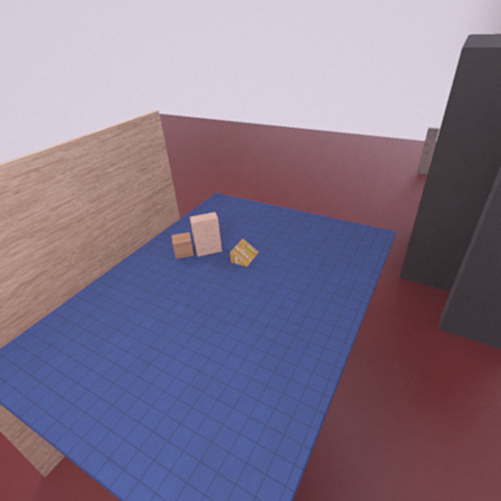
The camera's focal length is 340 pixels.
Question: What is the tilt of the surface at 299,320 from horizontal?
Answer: approximately 0°

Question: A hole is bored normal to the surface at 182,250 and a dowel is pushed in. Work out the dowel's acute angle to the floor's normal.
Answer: approximately 90°

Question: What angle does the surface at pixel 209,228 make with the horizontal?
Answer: approximately 90°

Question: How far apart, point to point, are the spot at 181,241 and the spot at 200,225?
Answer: approximately 3.6 inches

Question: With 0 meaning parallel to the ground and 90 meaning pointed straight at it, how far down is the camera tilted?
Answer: approximately 36°

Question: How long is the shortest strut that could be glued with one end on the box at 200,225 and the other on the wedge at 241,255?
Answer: approximately 2.4 inches

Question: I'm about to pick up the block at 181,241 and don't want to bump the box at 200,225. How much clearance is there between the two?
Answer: approximately 0.4 inches

